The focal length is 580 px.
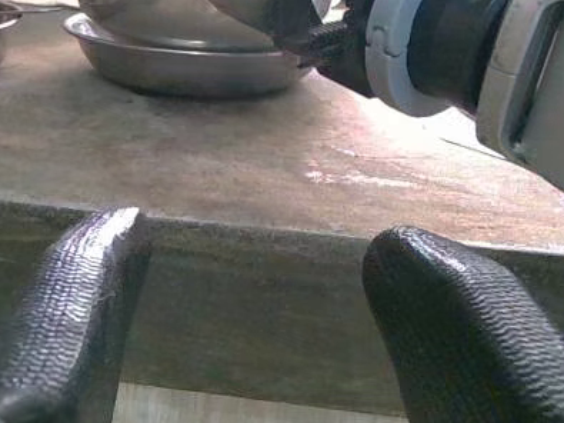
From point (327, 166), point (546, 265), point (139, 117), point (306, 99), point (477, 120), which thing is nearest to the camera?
point (477, 120)

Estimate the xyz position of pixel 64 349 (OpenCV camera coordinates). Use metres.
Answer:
(-0.023, 0.014, 0.060)

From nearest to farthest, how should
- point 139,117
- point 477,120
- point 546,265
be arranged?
point 477,120 < point 546,265 < point 139,117

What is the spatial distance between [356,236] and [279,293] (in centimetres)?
3.3

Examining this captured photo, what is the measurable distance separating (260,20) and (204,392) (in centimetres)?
14.2

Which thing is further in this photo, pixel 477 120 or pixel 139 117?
pixel 139 117

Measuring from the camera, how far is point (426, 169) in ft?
0.82

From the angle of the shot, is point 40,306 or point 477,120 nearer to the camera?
point 40,306

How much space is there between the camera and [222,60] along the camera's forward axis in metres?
0.28

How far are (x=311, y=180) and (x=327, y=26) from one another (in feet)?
0.20

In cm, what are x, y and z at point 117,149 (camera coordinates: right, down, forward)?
(-6.9, -2.6, 23.8)

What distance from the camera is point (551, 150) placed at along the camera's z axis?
0.489ft

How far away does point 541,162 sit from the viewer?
15.3 cm

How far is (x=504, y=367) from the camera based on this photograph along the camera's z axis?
0.218 feet

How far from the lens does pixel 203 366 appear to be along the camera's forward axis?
215 millimetres

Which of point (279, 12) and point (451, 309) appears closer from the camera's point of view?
point (451, 309)

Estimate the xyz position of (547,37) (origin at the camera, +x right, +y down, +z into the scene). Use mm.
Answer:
(63, -42, 142)

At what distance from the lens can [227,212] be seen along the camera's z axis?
0.652 ft

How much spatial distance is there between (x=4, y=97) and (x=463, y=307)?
0.901 feet

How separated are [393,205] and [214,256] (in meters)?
0.07

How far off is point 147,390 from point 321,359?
82 mm

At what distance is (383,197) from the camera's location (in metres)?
0.22

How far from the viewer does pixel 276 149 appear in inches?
10.03
